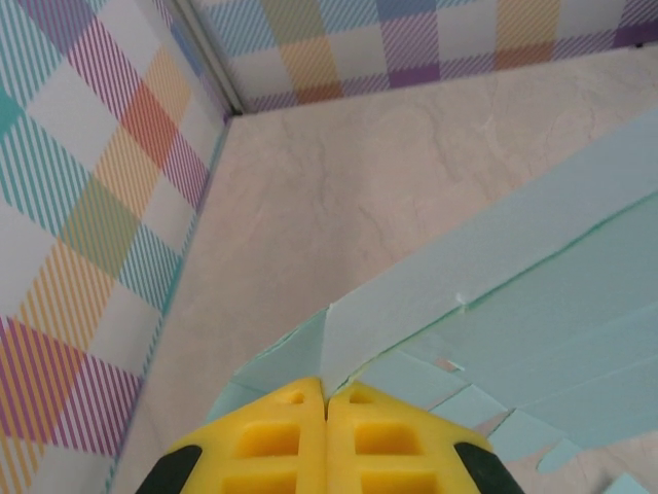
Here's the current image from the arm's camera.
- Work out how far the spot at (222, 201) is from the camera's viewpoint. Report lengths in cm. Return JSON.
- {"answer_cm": 61.5}
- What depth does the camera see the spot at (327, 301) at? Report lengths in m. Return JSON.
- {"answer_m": 0.469}
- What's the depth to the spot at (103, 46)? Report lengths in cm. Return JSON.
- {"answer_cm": 48.4}
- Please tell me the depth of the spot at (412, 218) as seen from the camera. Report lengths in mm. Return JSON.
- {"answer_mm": 501}
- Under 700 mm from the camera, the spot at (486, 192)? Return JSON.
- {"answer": true}
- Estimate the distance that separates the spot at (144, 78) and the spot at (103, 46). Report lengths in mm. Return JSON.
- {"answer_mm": 71}
